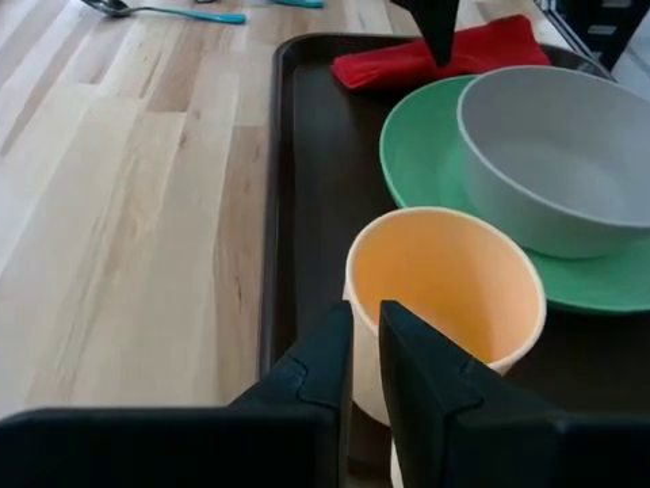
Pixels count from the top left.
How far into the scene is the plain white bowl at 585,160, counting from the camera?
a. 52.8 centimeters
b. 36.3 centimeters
b
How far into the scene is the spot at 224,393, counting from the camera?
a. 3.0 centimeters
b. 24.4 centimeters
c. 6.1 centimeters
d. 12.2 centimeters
b
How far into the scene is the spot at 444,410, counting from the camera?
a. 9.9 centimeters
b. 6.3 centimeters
b
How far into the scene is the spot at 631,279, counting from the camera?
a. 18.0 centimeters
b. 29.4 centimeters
b
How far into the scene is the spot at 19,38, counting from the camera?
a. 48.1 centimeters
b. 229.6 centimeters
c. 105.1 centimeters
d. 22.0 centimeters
a
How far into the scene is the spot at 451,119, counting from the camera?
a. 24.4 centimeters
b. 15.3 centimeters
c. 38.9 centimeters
c
